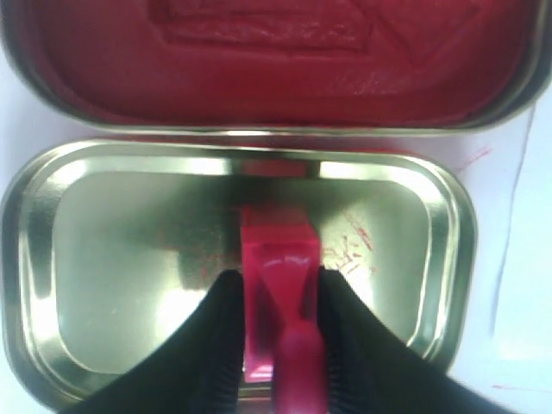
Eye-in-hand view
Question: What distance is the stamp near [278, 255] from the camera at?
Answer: The camera depth at the stamp near [278, 255] is 11.1 centimeters.

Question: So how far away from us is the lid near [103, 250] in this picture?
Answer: Seen from the camera, the lid near [103, 250] lies at a depth of 13.1 centimeters.

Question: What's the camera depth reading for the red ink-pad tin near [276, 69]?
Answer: The image puts the red ink-pad tin near [276, 69] at a depth of 11.5 centimeters.

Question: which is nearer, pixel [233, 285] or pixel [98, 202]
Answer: In this photo, of pixel [233, 285] and pixel [98, 202], the one closer to the camera is pixel [233, 285].

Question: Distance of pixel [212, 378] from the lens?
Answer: Pixel [212, 378] sits 6.9 centimeters from the camera.

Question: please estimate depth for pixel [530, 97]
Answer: The range from the camera to pixel [530, 97] is 11.8 centimeters.

